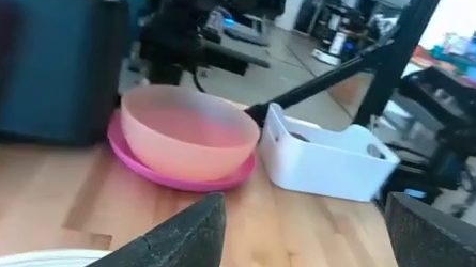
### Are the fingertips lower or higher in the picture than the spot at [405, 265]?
Higher

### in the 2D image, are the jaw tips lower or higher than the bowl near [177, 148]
Lower

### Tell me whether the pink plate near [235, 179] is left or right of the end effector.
Left

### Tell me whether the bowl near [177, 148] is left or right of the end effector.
Left

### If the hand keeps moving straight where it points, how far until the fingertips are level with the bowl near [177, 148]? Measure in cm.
24.4 centimetres

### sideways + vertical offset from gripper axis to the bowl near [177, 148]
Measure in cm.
Left: 11.5 centimetres / down: 7.1 centimetres

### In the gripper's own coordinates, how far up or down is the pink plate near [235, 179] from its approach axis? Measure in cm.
Down: 12.9 centimetres

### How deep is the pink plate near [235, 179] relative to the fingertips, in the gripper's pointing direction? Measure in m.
0.291 metres

